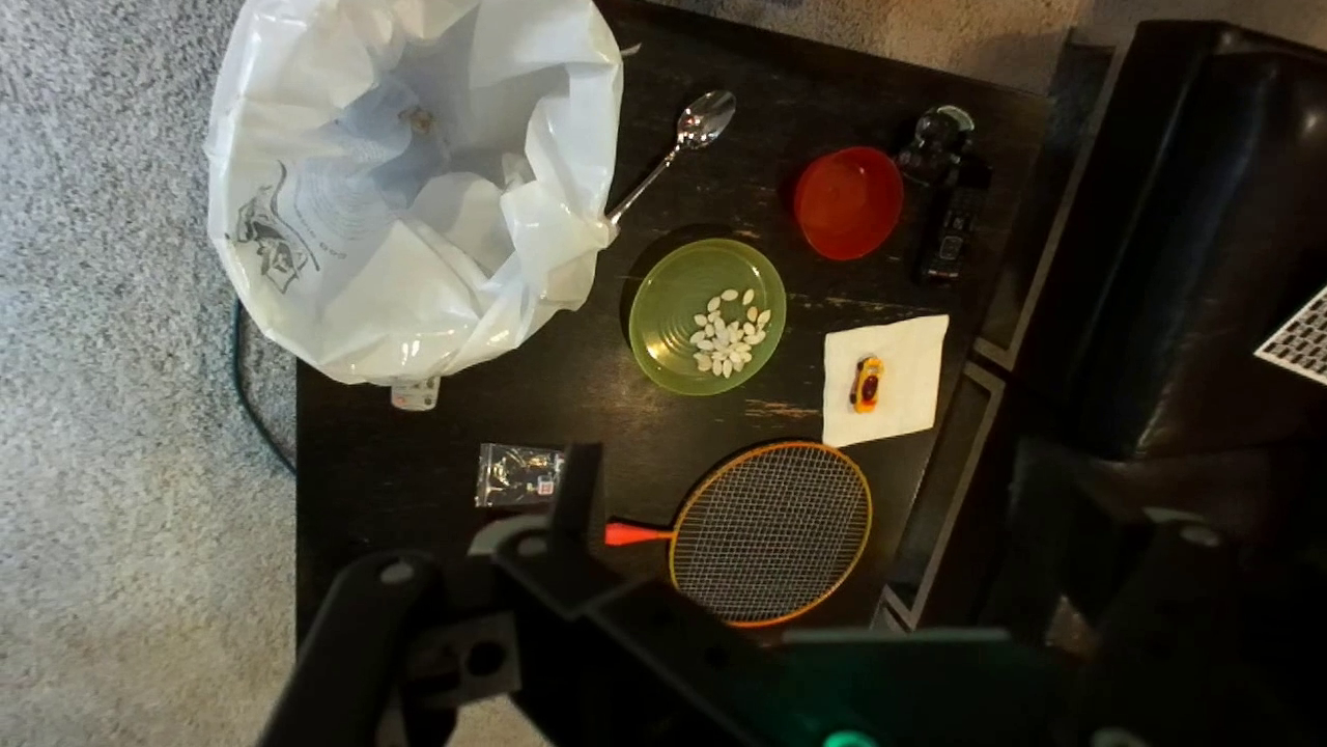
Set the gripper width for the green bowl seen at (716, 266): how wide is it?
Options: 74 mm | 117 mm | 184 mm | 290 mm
184 mm
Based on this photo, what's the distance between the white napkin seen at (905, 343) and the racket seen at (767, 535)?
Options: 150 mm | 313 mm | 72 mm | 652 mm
313 mm
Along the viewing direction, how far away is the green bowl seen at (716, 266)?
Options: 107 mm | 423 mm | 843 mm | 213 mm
843 mm
